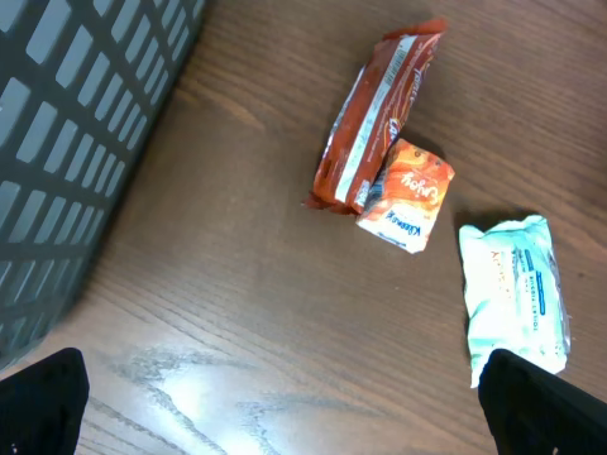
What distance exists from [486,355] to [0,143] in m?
0.340

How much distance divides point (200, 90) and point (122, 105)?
117 mm

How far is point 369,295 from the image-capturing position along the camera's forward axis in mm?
336

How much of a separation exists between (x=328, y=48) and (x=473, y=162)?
157 mm

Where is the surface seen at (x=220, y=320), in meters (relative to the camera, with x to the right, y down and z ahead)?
(-0.066, 0.074, 0.324)

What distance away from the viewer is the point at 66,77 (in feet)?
0.553

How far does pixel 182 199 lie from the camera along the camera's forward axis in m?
0.331

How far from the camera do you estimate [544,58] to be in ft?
1.204

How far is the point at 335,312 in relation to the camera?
332mm

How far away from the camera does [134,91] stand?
245mm

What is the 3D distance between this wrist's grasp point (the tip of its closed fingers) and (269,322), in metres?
0.237

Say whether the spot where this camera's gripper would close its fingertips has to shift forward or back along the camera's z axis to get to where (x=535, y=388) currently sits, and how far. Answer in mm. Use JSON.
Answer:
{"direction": "back", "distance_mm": 18}

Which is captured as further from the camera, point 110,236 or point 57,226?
point 110,236

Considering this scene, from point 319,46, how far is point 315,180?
12.0 centimetres

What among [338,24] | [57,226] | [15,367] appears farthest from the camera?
[338,24]

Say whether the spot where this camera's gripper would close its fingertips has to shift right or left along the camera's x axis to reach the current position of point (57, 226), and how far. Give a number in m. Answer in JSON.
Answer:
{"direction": "left", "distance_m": 0.130}

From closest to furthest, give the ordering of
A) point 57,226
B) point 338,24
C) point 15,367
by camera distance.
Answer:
point 57,226 < point 15,367 < point 338,24

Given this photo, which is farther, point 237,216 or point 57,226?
point 237,216

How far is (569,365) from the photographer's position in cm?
34.2

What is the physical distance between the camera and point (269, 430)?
0.319m

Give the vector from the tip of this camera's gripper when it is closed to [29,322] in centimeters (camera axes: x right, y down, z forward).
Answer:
(-16.0, 2.4, 14.3)

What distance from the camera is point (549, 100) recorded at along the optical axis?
36.3 centimetres

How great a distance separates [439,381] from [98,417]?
27.1 cm

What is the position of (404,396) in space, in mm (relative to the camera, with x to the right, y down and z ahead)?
(79, 134, 330)

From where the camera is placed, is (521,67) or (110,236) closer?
(110,236)

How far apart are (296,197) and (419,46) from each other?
0.494ft

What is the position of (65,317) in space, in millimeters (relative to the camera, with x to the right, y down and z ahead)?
(-190, 72, 315)
